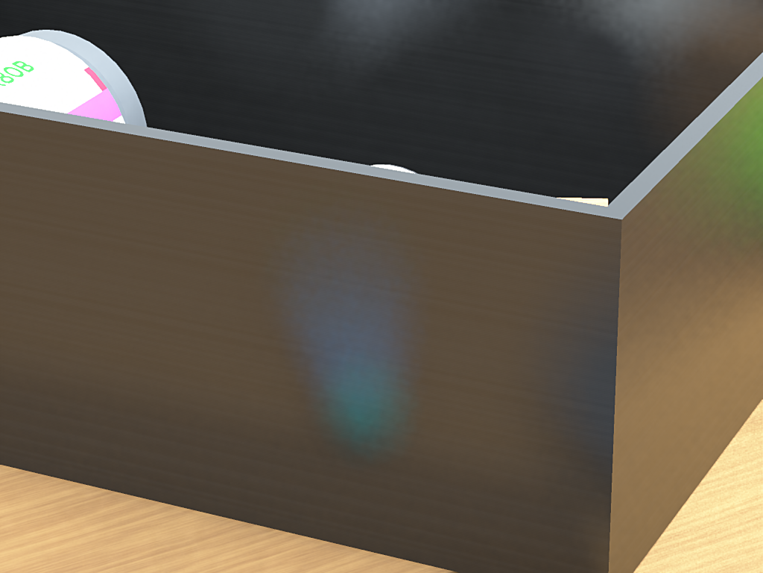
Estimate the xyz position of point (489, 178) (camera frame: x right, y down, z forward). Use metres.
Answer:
(0.041, -0.041, 1.010)

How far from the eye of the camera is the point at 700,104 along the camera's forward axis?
0.96 metres

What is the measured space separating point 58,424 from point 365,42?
257 mm

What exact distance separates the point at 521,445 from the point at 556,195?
0.27m

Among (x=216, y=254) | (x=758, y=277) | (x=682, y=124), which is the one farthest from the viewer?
(x=682, y=124)

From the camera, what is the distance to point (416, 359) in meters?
0.75

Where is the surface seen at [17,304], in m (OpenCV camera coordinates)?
(-0.111, 0.005, 0.803)

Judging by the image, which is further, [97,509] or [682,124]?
[682,124]

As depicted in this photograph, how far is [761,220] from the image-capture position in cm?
83.1

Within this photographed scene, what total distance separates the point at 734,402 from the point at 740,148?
90mm

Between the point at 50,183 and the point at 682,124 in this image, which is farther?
the point at 682,124

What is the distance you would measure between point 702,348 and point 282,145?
295 mm

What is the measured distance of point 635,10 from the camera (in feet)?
3.14

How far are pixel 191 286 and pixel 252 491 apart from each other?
2.62 inches

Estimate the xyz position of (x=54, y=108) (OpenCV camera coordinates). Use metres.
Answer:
(-0.115, -0.062, 0.923)

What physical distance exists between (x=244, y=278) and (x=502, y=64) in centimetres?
25.5

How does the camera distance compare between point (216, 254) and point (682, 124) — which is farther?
point (682, 124)

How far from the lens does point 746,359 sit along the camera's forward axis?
844 mm

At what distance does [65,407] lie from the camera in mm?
810

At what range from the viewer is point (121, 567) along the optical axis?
0.77 meters

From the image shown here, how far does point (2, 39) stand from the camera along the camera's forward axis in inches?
37.66

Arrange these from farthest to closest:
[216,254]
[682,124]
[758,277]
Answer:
[682,124] → [758,277] → [216,254]

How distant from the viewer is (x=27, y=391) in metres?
0.81
